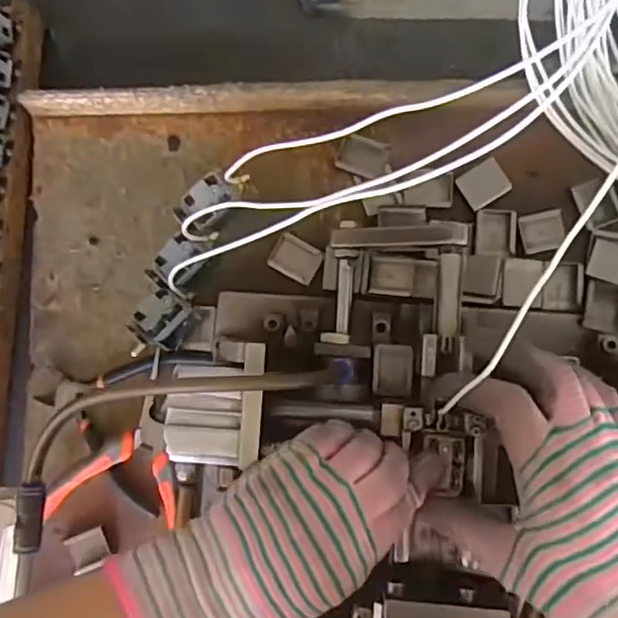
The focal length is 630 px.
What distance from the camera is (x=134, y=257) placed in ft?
1.497

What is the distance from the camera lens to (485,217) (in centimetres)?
42.6

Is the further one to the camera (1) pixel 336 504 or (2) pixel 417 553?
(2) pixel 417 553

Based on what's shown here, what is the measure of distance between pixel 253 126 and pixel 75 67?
16.2 cm

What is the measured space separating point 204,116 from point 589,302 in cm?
29.7

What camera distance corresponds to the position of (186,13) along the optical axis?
1.616 ft

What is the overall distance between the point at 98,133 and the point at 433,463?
325 millimetres

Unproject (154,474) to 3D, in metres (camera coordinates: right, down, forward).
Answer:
(-0.106, 0.113, 0.432)

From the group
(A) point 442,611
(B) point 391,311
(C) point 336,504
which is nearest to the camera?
(C) point 336,504

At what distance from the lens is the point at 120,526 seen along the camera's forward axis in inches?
17.57

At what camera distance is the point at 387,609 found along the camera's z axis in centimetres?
36.5

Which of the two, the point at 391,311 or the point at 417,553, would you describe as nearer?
the point at 417,553

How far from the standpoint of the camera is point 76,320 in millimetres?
458

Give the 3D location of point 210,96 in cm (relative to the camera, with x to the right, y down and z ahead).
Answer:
(-6.8, -14.7, 42.9)

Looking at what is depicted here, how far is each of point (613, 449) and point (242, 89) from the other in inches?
12.33

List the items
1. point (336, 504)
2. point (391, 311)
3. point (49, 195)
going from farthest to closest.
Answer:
1. point (49, 195)
2. point (391, 311)
3. point (336, 504)

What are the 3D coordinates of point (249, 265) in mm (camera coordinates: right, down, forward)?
(-41, -31, 434)

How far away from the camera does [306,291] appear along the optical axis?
17.32 inches

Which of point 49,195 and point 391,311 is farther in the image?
point 49,195

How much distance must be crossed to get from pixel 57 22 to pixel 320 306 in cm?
31.1

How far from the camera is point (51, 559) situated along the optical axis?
461 mm

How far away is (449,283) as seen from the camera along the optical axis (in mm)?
364

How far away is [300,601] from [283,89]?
315 mm
